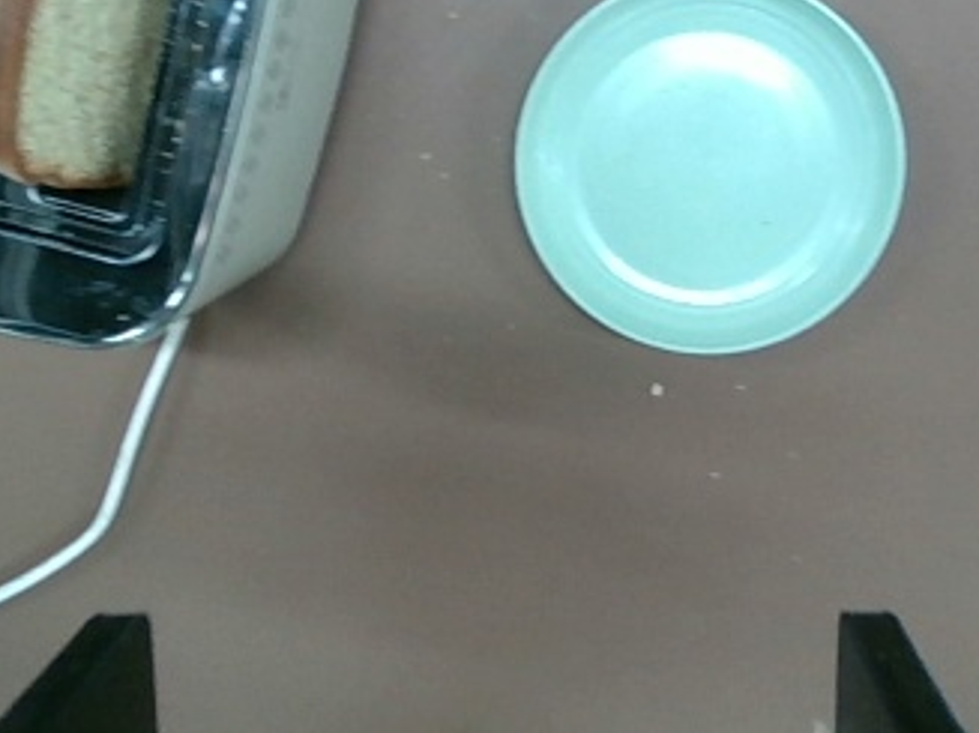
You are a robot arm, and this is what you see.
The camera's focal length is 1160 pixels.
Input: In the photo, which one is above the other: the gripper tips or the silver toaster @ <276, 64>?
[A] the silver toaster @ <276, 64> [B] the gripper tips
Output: A
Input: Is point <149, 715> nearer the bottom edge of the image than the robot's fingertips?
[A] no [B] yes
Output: B
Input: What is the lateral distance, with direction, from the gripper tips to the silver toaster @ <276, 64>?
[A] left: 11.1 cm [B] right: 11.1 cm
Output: A
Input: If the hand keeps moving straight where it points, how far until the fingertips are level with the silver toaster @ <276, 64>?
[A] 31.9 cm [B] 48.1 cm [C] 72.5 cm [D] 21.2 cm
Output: A
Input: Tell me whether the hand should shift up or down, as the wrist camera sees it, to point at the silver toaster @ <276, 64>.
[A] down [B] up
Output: B
